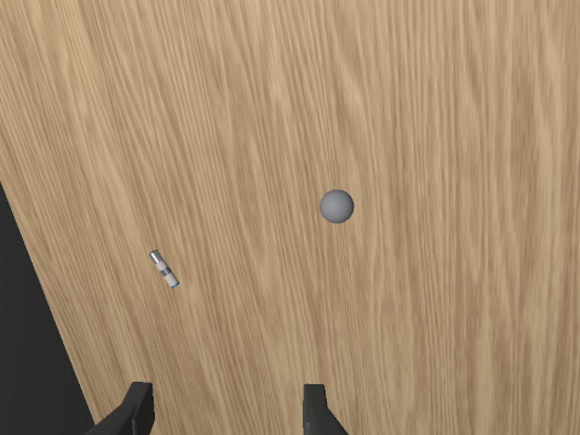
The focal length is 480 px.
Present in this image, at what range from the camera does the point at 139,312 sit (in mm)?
552

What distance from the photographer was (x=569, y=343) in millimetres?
402

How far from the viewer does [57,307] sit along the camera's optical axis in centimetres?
59.7

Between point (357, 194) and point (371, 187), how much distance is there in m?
0.013

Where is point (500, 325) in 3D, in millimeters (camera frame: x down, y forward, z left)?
(93, 415, -181)

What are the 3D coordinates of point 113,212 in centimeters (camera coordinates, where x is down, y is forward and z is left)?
(-0.5, 50.5, 19.0)

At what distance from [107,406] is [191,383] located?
0.535ft

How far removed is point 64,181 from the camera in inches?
20.06

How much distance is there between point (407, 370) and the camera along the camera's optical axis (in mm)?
464

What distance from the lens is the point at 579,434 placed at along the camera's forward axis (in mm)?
432

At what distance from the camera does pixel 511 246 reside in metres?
0.386

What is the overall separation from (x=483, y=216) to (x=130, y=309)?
39.9 centimetres

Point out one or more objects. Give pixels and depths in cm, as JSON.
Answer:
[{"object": "ball", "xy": [337, 206], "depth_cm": 38.9}]

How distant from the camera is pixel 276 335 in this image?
49.9 cm
